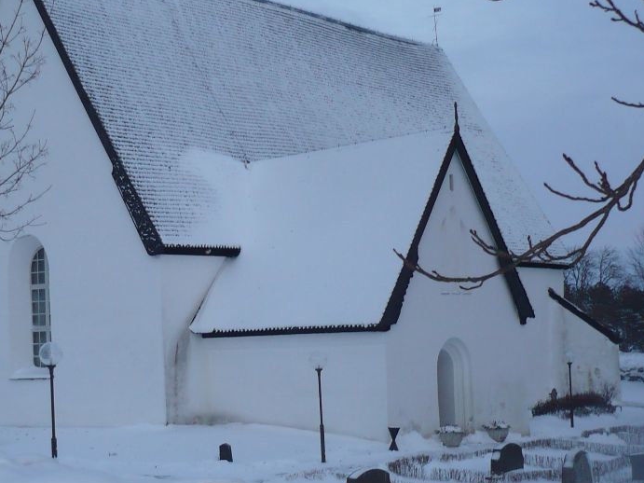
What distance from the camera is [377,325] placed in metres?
15.1

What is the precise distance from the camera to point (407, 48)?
28.2 m

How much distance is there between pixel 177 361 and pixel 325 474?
17.6 ft

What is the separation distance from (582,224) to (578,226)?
0.05 ft

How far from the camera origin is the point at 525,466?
13.1m

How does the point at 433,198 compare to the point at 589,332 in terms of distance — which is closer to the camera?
the point at 433,198

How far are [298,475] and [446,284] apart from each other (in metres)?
6.96

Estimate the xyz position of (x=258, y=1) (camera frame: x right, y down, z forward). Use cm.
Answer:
(-165, -617, 2430)

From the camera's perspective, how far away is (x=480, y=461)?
45.3 feet

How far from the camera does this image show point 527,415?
62.9 ft

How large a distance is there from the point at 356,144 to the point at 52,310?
6.93 m

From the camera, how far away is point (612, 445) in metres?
14.6

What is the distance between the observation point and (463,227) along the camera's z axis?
1772cm

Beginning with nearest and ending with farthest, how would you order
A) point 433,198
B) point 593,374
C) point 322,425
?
1. point 322,425
2. point 433,198
3. point 593,374

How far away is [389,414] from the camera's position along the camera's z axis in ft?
50.6

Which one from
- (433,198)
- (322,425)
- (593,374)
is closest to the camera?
(322,425)

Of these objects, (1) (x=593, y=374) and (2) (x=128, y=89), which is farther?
(1) (x=593, y=374)

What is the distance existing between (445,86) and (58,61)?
522 inches

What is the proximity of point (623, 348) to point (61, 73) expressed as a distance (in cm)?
1733

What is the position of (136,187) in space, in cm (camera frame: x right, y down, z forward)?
(-341, -99, 1702)

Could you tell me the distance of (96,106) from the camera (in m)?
17.5

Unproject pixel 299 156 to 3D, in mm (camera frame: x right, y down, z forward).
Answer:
(-476, -1756, 19437)
